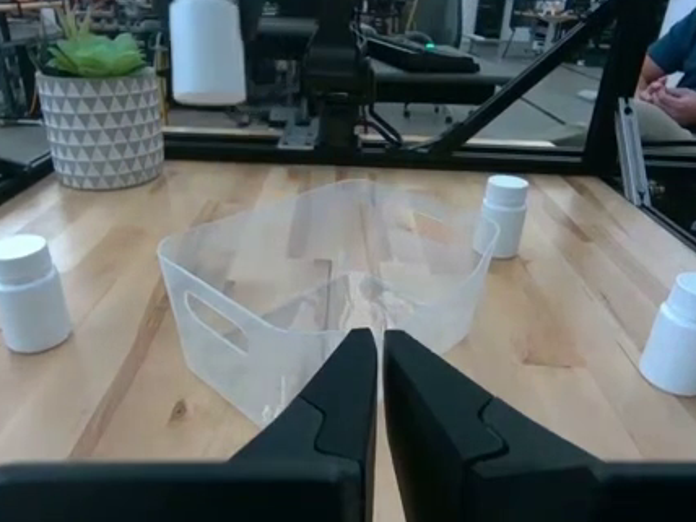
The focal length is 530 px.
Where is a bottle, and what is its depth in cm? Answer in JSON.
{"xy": [31, 313], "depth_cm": 34.1}
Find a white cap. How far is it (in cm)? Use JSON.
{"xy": [18, 256], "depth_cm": 32.5}
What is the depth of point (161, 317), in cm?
39.7
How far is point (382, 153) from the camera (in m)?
0.748
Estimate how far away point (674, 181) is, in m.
0.763
